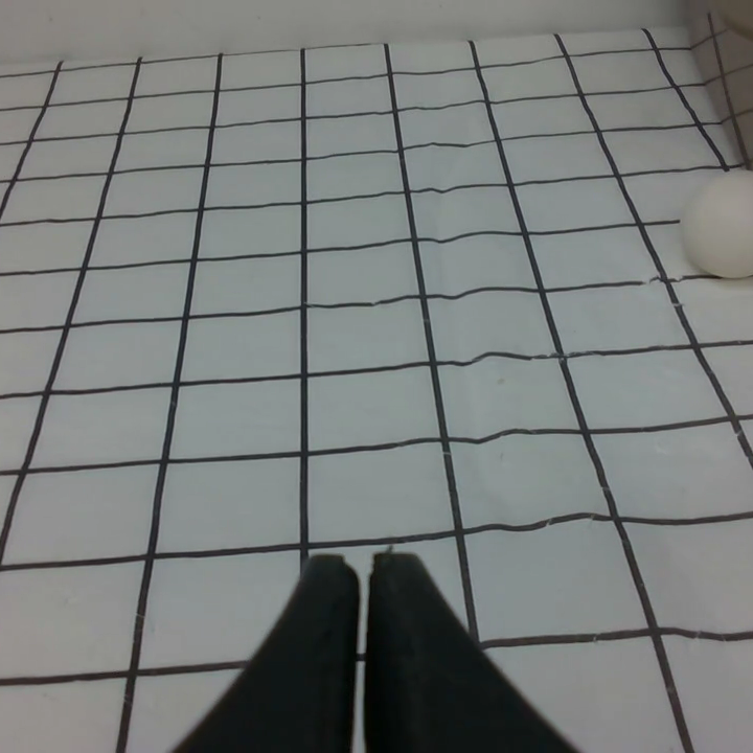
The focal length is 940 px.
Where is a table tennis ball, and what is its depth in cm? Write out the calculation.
Pixel: (739, 210)
Edge pixels: (737, 172), (737, 277)
Size in pixels = 277 − 172 = 105 px
Physical size ≈ 4.0 cm
Depth = focal length × physical size / size in pixels = 940 × 4.0 / 105 = 35.8 cm
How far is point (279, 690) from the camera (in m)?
0.084
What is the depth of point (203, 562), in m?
0.289
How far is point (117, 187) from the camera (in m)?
0.457
